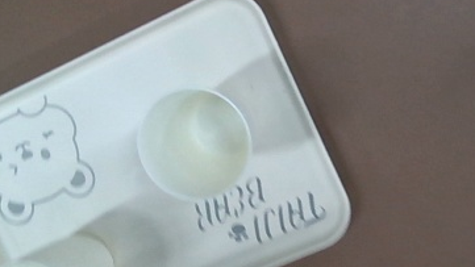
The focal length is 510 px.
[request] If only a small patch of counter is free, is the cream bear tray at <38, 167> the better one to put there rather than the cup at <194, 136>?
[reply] no
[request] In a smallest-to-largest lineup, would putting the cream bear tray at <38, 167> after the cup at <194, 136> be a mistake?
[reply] no
